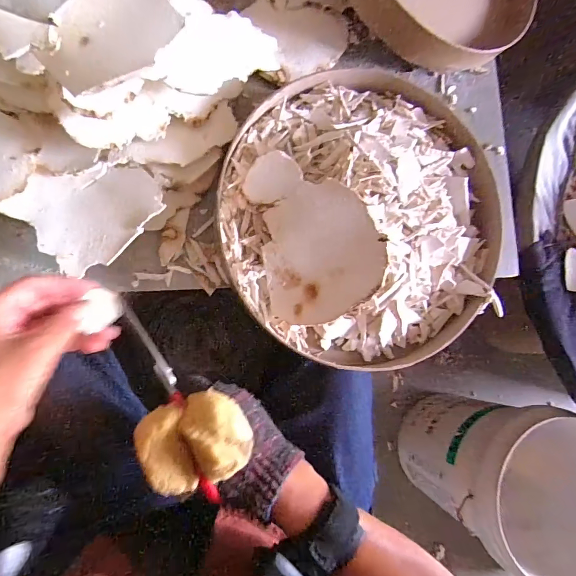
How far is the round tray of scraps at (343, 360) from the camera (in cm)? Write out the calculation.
Edge pixels: (360, 66), (360, 370)
Actual size ≈ 31.0 cm
Apparent size = 370 - 66 = 304 px
Focal length ≈ 370 px
Distance from the camera = focal length * actual size / apparent size = 370 * 31.0 / 304 = 37.7 cm
